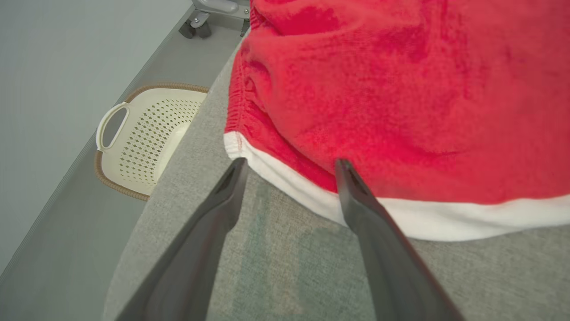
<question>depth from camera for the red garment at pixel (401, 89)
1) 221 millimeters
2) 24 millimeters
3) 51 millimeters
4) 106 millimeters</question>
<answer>4</answer>
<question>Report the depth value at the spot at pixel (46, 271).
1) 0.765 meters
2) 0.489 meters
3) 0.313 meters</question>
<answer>2</answer>
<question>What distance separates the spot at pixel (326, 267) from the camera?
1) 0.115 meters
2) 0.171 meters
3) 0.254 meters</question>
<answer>1</answer>
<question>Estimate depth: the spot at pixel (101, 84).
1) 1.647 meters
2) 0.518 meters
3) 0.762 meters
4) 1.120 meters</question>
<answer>2</answer>
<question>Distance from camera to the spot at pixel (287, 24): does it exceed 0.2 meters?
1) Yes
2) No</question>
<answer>2</answer>
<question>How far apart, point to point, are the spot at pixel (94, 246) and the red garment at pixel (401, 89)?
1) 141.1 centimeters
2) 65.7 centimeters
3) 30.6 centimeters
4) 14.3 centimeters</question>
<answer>2</answer>
